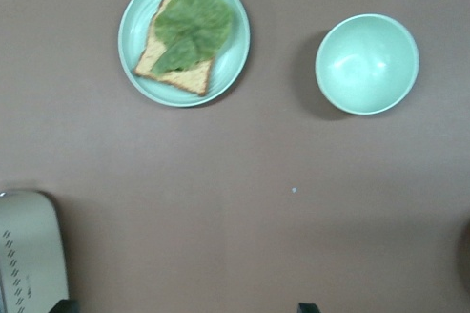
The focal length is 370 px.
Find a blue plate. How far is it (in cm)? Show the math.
Location: (142, 8)
Edge pixels: (118, 39), (250, 39)
Span in pixels = 250 - 118 = 132 px
Physical span ≈ 20.3 cm
Depth = focal length × physical span / span in pixels = 370 × 20.3 / 132 = 56.9 cm
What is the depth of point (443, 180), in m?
0.558
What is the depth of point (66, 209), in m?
0.626
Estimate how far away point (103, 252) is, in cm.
62.6
